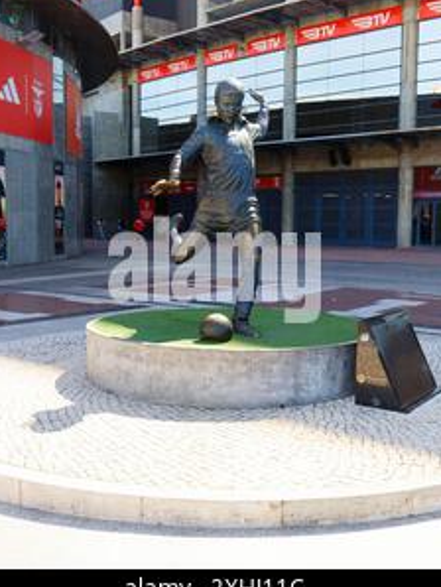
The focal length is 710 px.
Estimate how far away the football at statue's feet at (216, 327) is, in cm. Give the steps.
Edge pixels: (199, 328), (233, 328)
Real size: about 30.5 cm
Size in pixels = 233 - 199 = 34 px
Depth = focal length * real size / size in pixels = 710 * 30.5 / 34 = 636.9 cm
